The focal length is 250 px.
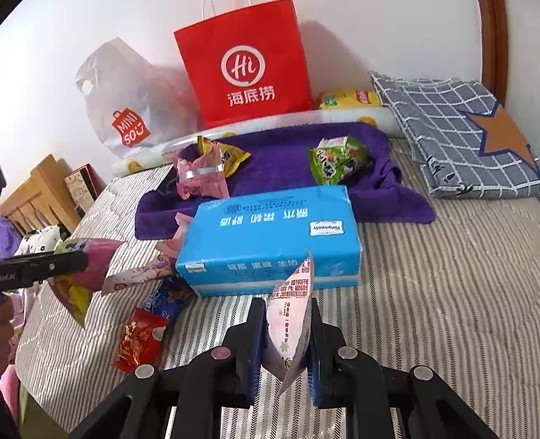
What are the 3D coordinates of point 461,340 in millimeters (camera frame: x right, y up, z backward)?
(161, -98, -144)

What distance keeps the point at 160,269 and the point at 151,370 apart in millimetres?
174

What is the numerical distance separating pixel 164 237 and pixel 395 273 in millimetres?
288

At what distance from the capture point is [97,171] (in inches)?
30.03

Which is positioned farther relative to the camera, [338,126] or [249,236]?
[338,126]

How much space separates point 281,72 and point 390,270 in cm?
38.3

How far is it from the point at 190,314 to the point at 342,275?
0.151 metres

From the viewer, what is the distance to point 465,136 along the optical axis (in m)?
0.300

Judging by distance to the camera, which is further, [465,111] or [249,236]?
[465,111]

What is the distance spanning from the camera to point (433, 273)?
0.654 ft

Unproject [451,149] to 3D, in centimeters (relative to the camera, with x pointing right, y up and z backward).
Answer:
(25.7, 10.8, -27.8)

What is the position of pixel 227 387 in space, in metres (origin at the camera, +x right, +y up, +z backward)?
(-0.014, -0.052, -0.064)

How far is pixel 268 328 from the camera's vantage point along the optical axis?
3.67 inches

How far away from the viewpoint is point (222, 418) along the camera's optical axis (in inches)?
5.81

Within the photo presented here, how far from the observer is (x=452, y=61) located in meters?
0.385

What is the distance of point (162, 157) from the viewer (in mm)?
490

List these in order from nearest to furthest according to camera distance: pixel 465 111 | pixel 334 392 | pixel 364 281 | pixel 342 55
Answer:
pixel 334 392 → pixel 364 281 → pixel 465 111 → pixel 342 55

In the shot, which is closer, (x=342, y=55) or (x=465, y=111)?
(x=465, y=111)

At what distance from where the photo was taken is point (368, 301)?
199 mm

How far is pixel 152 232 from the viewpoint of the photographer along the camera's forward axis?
320 mm

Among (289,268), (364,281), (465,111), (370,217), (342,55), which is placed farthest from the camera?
(342,55)

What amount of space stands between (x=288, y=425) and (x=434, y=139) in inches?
14.73

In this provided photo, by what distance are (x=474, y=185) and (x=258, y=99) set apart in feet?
1.312
